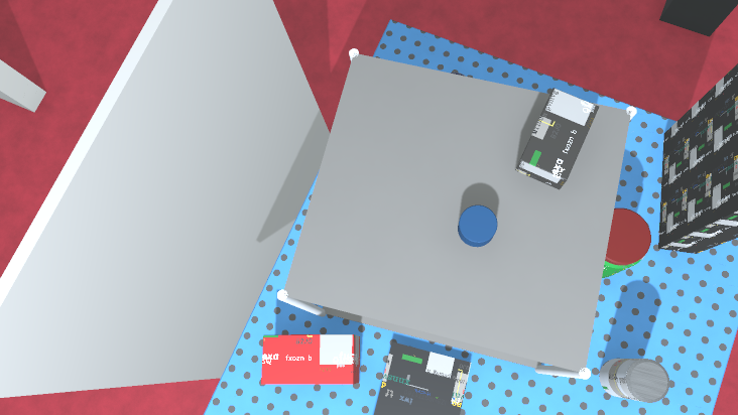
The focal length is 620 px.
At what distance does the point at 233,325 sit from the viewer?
1762 millimetres

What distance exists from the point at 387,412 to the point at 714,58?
1701mm

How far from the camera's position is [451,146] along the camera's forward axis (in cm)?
71.0

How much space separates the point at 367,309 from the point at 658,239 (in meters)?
0.51

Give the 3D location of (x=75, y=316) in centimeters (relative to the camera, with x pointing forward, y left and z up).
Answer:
(99.7, 46.2, -17.2)

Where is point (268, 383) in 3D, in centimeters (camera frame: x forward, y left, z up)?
(85.2, 13.6, -23.9)

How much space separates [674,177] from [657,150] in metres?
0.08

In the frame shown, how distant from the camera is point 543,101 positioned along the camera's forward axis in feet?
2.34

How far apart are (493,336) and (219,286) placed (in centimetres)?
101.6

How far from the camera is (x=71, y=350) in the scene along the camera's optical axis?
102.4 cm

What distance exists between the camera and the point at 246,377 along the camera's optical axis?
938mm

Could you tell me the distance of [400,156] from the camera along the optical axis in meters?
0.71

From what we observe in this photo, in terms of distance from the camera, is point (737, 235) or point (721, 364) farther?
point (721, 364)

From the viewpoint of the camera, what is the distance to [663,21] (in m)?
1.99

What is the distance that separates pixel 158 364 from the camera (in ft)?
4.52
